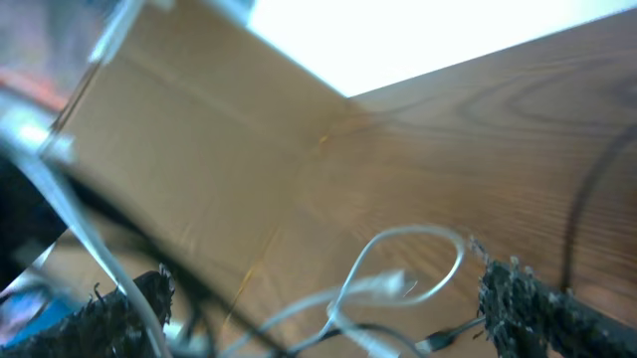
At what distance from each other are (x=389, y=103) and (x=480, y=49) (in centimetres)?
23.2

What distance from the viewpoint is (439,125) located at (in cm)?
51.6

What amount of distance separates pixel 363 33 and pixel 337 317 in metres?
0.513

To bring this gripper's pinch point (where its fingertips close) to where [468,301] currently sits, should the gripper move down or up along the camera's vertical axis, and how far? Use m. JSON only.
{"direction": "down", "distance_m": 0.092}

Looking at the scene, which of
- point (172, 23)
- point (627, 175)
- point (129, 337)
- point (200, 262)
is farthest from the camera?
point (200, 262)

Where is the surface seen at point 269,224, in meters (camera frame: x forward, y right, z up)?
(0.948, -0.136, -0.138)

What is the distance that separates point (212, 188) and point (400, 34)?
0.609 meters

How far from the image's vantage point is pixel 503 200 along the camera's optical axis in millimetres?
350

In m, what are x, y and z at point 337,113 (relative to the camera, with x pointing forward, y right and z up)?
(0.977, 0.068, 0.191)

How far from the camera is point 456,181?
0.424 meters

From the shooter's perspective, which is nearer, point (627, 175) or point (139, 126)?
point (627, 175)

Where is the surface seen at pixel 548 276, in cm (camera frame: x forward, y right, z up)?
(27.4, 20.0, -8.6)

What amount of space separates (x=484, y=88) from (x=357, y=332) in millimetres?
392

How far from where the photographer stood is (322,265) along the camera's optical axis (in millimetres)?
612

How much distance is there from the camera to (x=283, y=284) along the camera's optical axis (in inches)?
28.36

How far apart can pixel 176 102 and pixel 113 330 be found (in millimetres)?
859

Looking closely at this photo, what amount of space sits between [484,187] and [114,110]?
82.7cm

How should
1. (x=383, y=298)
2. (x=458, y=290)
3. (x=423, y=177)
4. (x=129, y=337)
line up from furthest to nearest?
(x=423, y=177) → (x=383, y=298) → (x=458, y=290) → (x=129, y=337)

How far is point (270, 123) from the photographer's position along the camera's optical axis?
3.014 feet

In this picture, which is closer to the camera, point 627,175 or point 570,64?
point 627,175

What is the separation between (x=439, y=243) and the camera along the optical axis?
397 mm

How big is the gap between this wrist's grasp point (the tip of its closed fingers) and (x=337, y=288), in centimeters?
46.4

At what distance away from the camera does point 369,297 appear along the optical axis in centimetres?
45.5

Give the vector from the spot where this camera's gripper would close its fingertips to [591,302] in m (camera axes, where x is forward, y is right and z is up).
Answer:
(0.147, 0.209, -0.060)

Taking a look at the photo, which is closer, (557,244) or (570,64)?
(557,244)

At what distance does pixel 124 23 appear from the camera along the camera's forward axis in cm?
77.8

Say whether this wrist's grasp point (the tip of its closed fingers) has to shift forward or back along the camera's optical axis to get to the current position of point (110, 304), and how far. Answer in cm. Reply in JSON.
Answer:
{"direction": "back", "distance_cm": 2.4}
